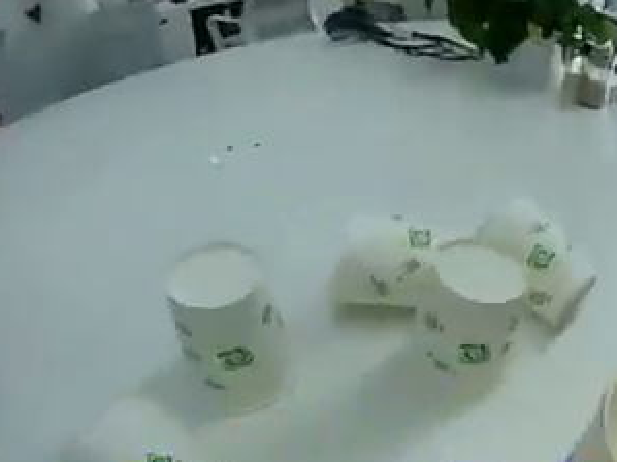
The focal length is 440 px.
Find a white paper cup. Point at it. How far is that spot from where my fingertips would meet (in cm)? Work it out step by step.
Where the fingertips would meet: pixel (308, 444), depth ≈ 12.4 cm
White paper cup: pixel (475, 289), depth ≈ 20.6 cm
Forward = object depth - fingertip depth = 20.6 - 12.4 = 8.2 cm
Right of the fingertips ≈ 8.1 cm
Down from the fingertips ≈ -4.4 cm
Straight-line distance = √(forward² + right² + down²) = √(8.2² + 8.1² + (-4.4)²) = 12.3 cm
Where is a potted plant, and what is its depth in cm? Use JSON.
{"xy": [521, 5], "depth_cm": 57.9}
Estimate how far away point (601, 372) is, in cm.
25.6
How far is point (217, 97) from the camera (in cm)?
68.8
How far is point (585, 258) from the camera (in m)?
0.266
